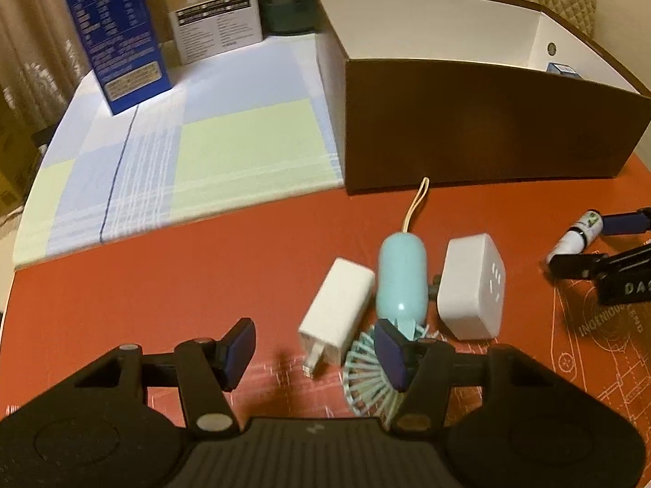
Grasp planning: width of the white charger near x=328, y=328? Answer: Just about 2.9 centimeters.
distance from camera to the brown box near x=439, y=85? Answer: Its depth is about 19.3 centimeters.
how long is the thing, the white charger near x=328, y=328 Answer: It comes to about 7.1 centimeters.
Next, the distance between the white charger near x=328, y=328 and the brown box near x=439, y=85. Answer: It's about 16.5 centimeters.
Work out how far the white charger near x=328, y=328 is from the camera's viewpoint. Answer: It's 17.3 centimeters away.
